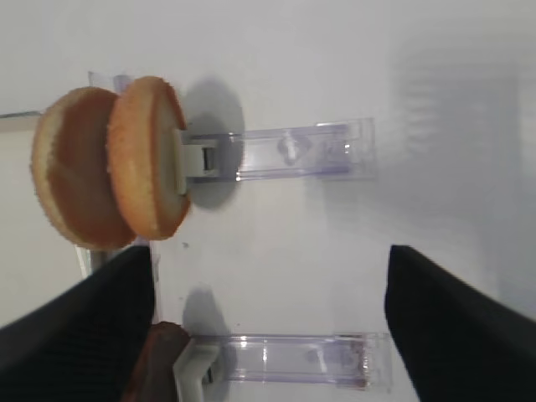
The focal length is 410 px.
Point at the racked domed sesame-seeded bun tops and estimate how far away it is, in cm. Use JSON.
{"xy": [150, 157], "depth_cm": 19.5}
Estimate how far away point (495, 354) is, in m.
0.068
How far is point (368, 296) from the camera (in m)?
0.280
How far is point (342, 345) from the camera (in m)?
0.287
